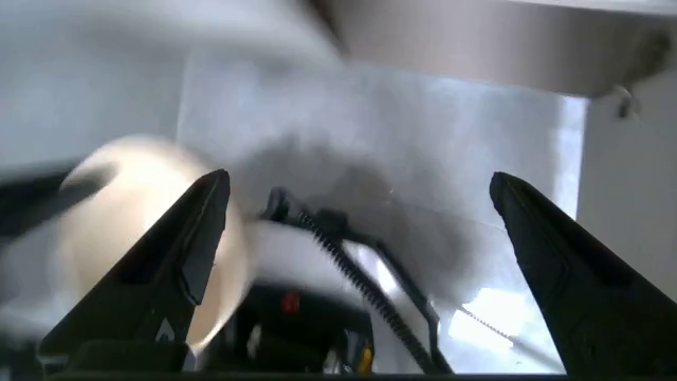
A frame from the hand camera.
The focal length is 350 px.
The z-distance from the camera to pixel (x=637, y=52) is 38.6cm.
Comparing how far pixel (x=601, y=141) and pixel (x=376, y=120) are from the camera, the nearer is pixel (x=601, y=141).
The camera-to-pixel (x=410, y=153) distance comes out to 70.9cm.
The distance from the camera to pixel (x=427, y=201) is 71.1cm.
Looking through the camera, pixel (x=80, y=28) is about 55.7cm away.
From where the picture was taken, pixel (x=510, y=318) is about 68.3cm away.
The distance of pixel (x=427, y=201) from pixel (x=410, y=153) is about 10.4cm.
